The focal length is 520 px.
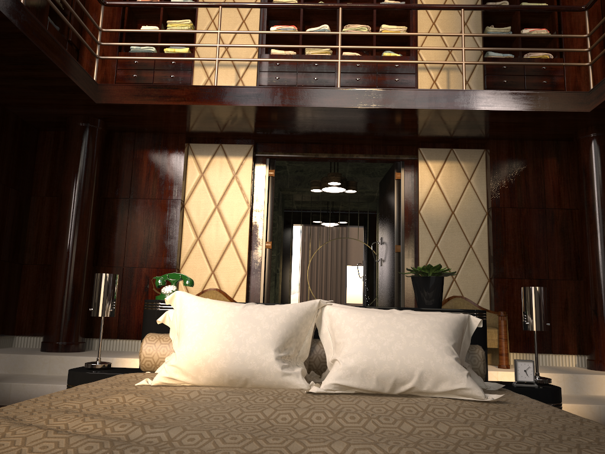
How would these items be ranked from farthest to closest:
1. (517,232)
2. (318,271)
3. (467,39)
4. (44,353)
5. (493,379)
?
(318,271) → (467,39) → (517,232) → (44,353) → (493,379)

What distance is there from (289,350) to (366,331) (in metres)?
0.25

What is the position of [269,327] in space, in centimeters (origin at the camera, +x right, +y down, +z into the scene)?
(-10, 31, 161)

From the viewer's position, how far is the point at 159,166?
4.67 m

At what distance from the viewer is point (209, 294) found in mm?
4437

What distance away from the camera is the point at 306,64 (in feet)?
16.3

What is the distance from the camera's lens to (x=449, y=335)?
160cm

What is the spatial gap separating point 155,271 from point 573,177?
3.70m

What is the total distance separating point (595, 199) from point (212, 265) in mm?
3196

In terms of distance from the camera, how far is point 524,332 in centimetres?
433

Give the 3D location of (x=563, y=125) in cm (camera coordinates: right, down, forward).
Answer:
(211, -82, 424)

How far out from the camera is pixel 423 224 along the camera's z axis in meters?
4.61

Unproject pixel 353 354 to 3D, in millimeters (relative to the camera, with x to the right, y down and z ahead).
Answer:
(149, 375, 1542)

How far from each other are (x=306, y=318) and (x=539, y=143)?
3716mm

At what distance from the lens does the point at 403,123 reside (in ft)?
14.1

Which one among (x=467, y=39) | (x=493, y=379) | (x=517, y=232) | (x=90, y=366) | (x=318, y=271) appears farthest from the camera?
(x=318, y=271)

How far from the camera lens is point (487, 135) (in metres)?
4.53

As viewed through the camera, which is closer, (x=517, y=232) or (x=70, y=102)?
(x=70, y=102)

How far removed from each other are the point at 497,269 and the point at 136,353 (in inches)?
120

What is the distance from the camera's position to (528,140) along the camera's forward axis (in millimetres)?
4614

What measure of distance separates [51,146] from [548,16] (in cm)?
491

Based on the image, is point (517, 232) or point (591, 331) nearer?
point (591, 331)
